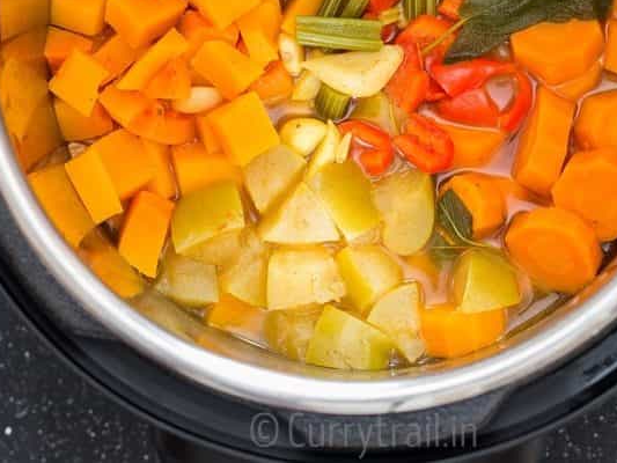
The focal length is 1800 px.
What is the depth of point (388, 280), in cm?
54.7
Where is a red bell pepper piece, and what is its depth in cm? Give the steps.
Pixel: (410, 80)
Opposite edges: (406, 111), (413, 44)
Span in the image = sqrt((413 - 406)^2 + (111 - 44)^2) = 67 px
Physical span ≈ 2.1 cm
Distance = focal length * physical span / span in the image = 1800 * 2.1 / 67 = 56.4 cm
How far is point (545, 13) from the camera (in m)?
0.55
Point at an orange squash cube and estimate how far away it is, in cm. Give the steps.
Pixel: (145, 232)
Opposite edges: (138, 270), (152, 193)
Span in the image = sqrt((152 - 138)^2 + (270 - 193)^2) = 78 px
Physical span ≈ 2.3 cm
Distance = focal length * physical span / span in the image = 1800 * 2.3 / 78 = 53.1 cm
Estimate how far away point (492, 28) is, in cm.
55.8
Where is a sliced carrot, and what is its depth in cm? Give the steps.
Pixel: (543, 142)
Opposite edges: (531, 190), (556, 94)
Span in the image = sqrt((556 - 531)^2 + (190 - 94)^2) = 99 px
Physical span ≈ 3.1 cm
Distance = focal length * physical span / span in the image = 1800 * 3.1 / 99 = 56.4 cm
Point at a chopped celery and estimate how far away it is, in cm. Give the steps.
Pixel: (339, 32)
Opposite edges: (296, 29), (380, 36)
Span in the image = sqrt((380 - 296)^2 + (36 - 29)^2) = 84 px
Physical span ≈ 2.6 cm
Distance = focal length * physical span / span in the image = 1800 * 2.6 / 84 = 55.7 cm
